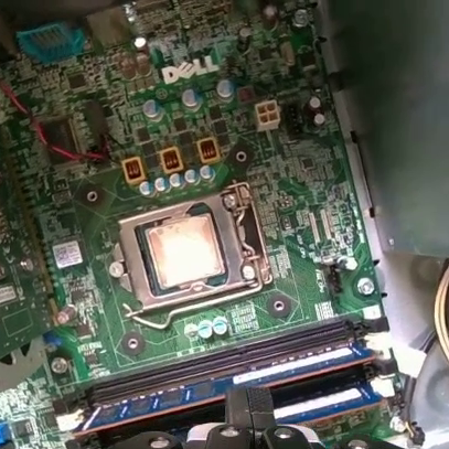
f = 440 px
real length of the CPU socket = 7.3 centimeters
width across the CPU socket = 5.1 centimeters
